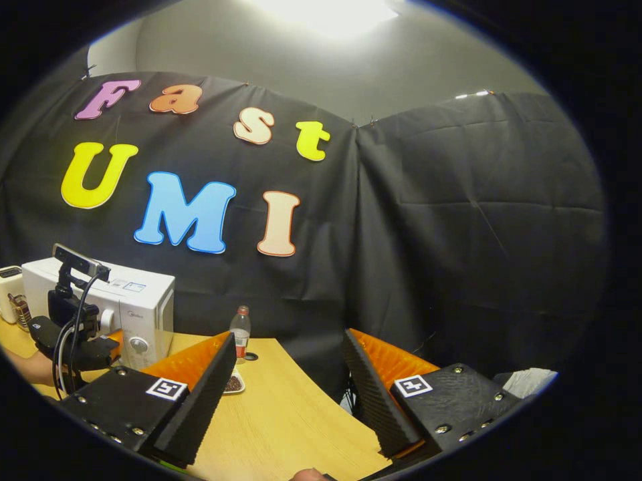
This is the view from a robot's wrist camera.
**Question:** Work out whether the spot at (x=265, y=300) or the spot at (x=152, y=195) is the more distant one.
**Answer:** spot at (x=265, y=300)

**Question:** Seen from the camera, which is farther off, the spot at (x=221, y=161) or the spot at (x=151, y=354)?
**Answer:** spot at (x=221, y=161)

**Question:** What is the depth value of the spot at (x=285, y=366)? [cm] Just the number.
**Answer:** 53.0

